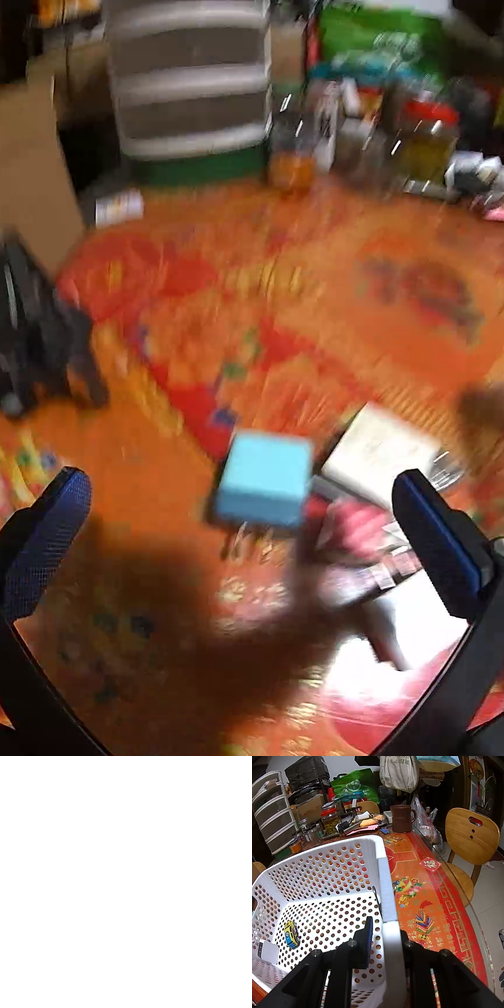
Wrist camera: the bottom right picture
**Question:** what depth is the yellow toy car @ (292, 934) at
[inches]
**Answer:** Around 6.9 in.

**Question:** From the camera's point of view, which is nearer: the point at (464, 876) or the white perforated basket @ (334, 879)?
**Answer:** I'd say the white perforated basket @ (334, 879).

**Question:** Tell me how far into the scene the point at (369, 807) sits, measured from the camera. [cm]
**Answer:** Depth: 85.7 cm.

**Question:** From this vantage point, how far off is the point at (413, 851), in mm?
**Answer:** Around 365 mm.

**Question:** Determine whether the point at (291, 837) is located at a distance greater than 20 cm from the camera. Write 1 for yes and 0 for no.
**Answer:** 1

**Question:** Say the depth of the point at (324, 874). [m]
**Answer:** Looks like 0.218 m.

